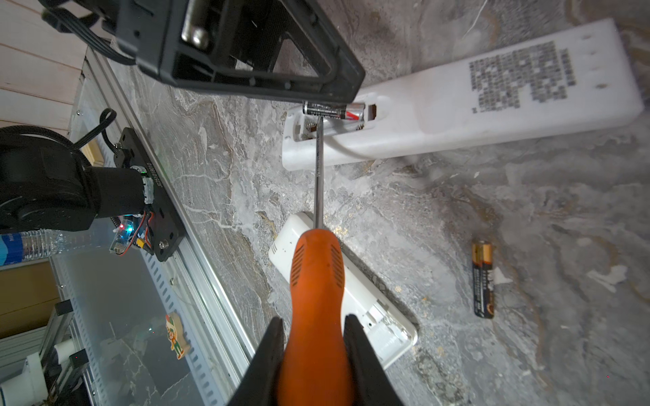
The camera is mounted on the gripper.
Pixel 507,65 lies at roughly 12.0 cm from the camera.
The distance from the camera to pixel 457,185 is 14.7 cm.
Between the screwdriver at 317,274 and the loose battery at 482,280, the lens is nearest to the screwdriver.
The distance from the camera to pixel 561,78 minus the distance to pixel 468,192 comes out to -3.5 cm.
